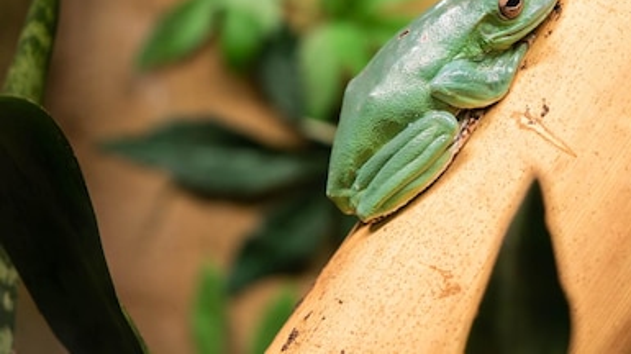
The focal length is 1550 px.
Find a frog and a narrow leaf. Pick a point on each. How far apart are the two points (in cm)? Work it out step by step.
Frog: pixel (433, 90), depth ≈ 33.3 cm
Narrow leaf: pixel (220, 159), depth ≈ 54.9 cm
Difference in the image plane ≈ 9.1 cm
Depth difference = 54.9 − 33.3 = 21.6 cm
Straight-line distance = √(difference in the image plane² + depth difference²) = √(9.1² + 21.6²) = 23.4 cm
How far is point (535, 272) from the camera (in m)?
0.230
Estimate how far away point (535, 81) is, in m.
0.289
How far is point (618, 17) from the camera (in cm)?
28.5
